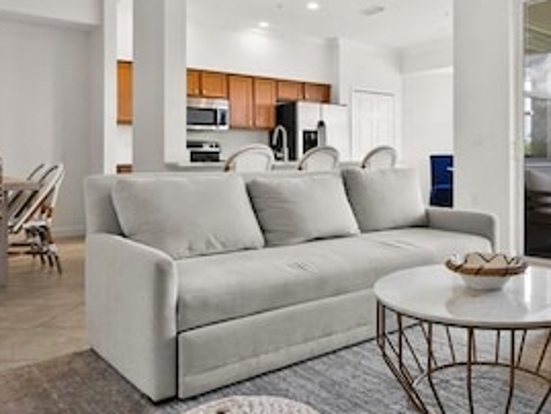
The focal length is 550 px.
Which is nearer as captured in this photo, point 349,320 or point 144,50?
point 349,320

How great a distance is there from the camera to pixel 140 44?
523 cm

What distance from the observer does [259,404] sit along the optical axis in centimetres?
128

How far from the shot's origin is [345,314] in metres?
2.69

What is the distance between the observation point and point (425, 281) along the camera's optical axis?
2.12 metres

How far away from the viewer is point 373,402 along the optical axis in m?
2.14

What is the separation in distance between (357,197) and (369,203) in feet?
0.30

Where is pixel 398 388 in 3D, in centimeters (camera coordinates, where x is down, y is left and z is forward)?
(72, -51, 223)

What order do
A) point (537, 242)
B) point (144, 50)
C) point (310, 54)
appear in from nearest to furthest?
point (537, 242), point (144, 50), point (310, 54)

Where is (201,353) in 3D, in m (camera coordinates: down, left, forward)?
(0.55, 0.25, 2.33)

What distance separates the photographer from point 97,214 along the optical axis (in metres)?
2.95

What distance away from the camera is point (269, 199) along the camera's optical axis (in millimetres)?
3229

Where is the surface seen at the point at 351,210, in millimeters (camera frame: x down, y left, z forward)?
(15, -507, 3539)

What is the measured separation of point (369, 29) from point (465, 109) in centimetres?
329

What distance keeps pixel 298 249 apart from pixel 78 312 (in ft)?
5.05

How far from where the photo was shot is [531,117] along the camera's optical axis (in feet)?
14.3

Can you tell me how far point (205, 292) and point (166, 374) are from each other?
12.6 inches

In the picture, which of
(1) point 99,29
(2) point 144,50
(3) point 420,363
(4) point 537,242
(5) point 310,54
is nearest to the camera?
(3) point 420,363

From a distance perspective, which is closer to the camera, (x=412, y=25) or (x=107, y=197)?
(x=107, y=197)

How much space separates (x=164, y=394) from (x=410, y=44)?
7.24m

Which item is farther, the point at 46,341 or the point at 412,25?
the point at 412,25

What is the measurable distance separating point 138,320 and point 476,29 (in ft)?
12.2

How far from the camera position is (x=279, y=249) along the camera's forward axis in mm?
3042
